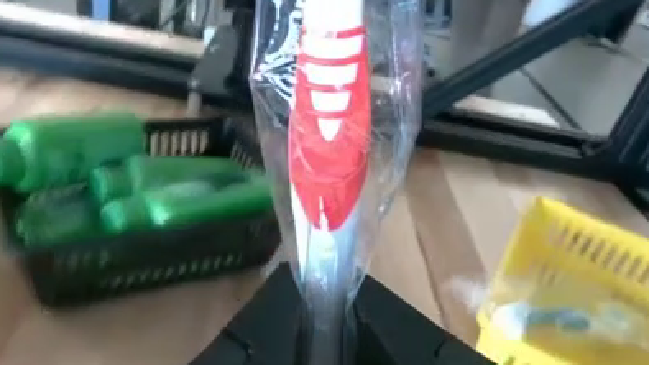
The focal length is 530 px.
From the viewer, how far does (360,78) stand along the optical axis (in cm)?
7.9

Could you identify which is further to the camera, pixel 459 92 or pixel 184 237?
pixel 459 92

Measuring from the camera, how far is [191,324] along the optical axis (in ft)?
0.875

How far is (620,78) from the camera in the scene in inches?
156.56

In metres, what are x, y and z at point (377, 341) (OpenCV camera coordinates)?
(0.007, 0.022, 0.074)

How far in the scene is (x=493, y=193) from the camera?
1.568 feet

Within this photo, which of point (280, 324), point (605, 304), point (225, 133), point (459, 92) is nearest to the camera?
point (280, 324)

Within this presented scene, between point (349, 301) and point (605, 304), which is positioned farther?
point (605, 304)

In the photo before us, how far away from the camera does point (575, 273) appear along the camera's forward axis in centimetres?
35.2

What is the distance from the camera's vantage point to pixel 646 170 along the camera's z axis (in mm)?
534

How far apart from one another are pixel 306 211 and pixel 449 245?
0.322 m

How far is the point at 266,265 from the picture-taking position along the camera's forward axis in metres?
0.320

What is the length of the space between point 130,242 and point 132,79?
286 millimetres

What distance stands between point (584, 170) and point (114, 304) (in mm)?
460

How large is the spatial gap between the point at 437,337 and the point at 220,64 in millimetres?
478

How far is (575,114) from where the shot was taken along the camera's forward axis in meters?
3.108

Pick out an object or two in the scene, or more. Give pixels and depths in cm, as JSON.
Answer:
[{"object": "green bottles", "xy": [127, 188], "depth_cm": 27.0}, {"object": "toothbrush handle", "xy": [334, 120], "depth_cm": 7.8}]

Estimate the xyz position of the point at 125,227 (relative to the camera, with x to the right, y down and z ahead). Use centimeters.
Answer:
(-9.4, 2.1, 24.3)
